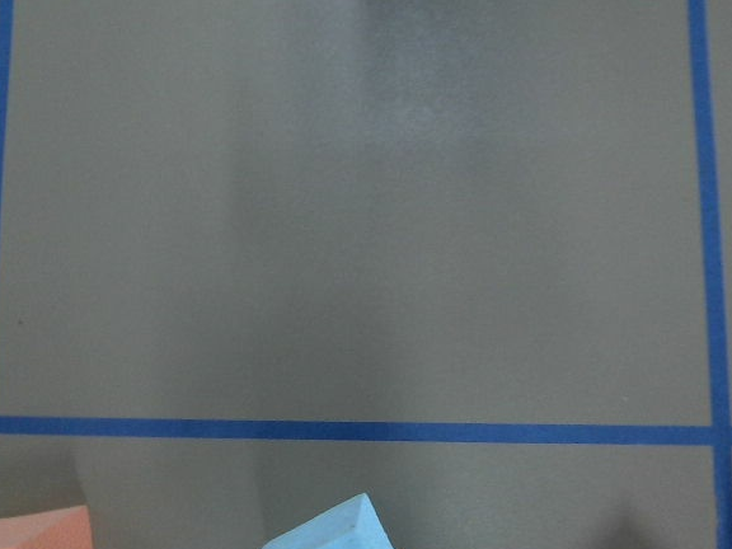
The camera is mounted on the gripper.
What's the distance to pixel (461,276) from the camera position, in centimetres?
32.0 cm

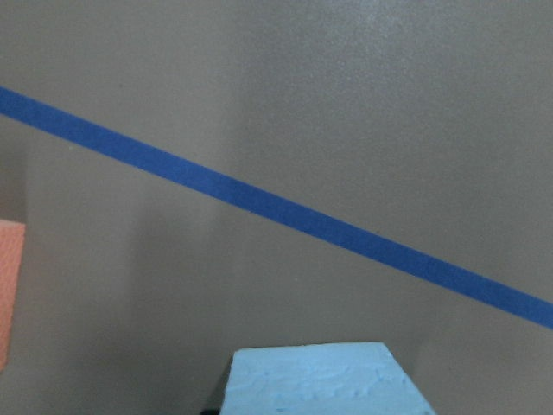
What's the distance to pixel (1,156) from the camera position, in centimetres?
15.6 cm

